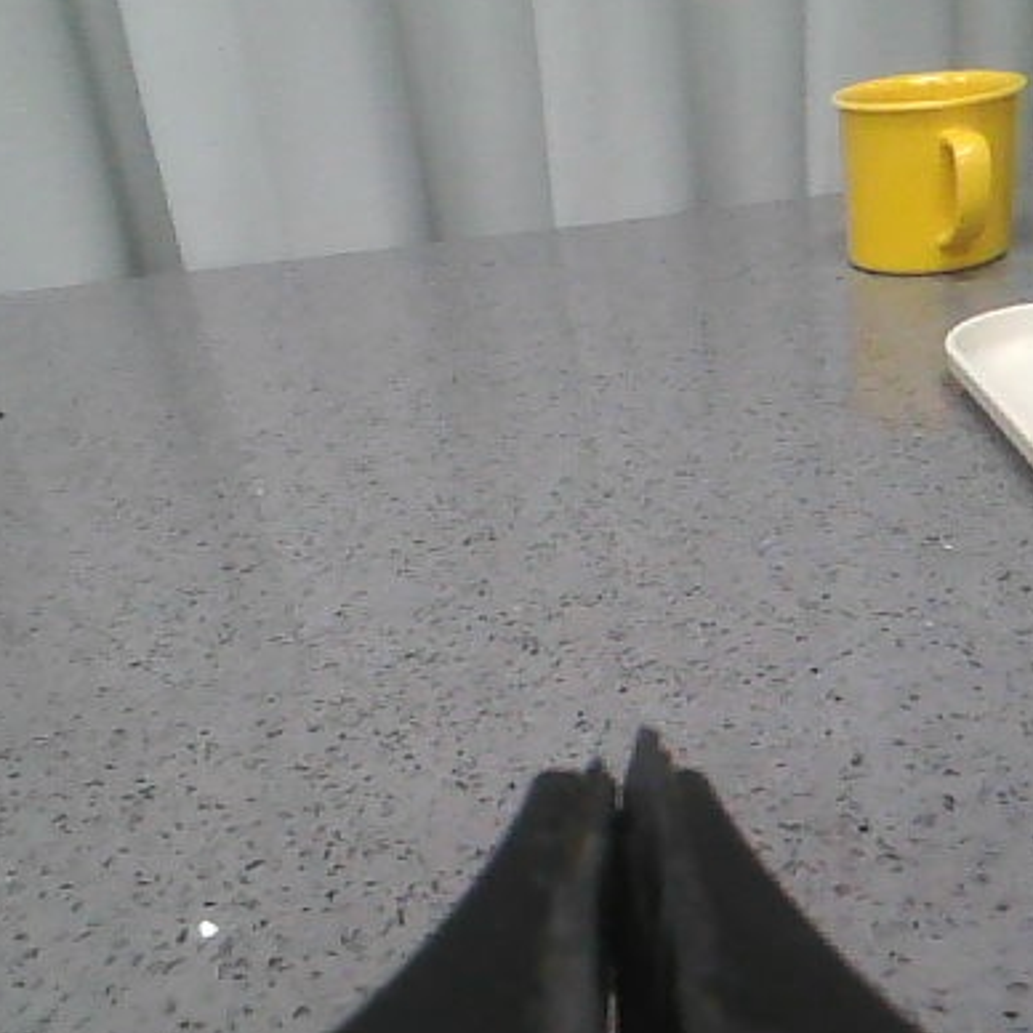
Q: open gripper how much for the yellow mug?
A) 2.6 inches
B) 1.4 inches
A: A
Q: Find the depth of the yellow mug.
A) 9.4 inches
B) 20.3 inches
A: B
